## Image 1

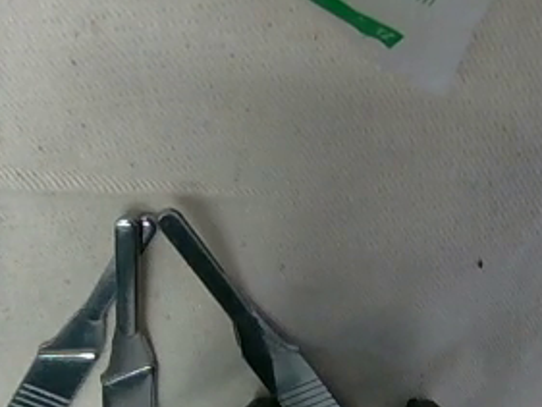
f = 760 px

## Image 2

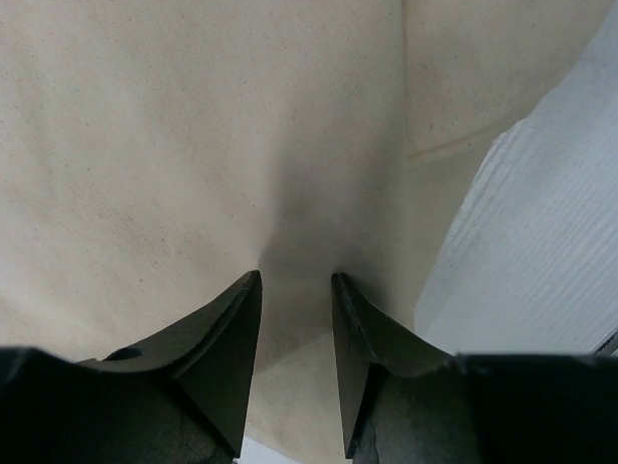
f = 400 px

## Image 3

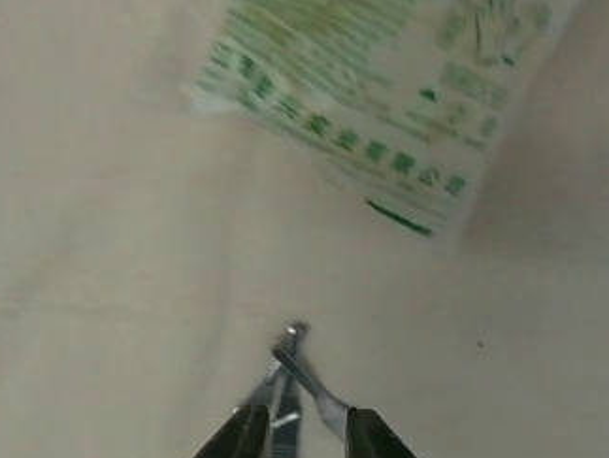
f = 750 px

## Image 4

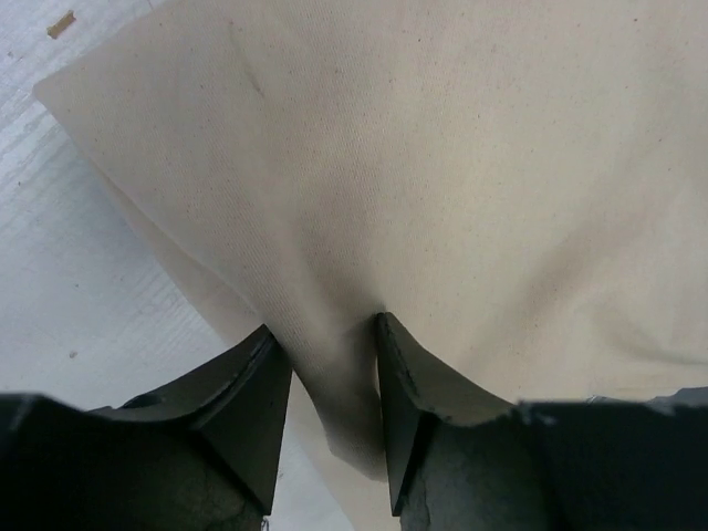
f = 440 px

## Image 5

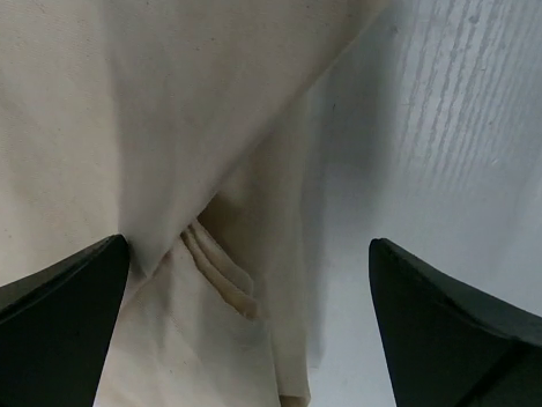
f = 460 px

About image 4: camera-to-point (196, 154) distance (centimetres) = 14.3
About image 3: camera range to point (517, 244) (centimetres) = 20.9
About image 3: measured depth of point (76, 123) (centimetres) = 18.9
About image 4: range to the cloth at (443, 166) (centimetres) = 17.4
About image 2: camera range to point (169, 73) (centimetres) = 13.3
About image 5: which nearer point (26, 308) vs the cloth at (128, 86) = point (26, 308)
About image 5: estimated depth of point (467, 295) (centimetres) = 9.4
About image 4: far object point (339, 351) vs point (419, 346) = point (339, 351)
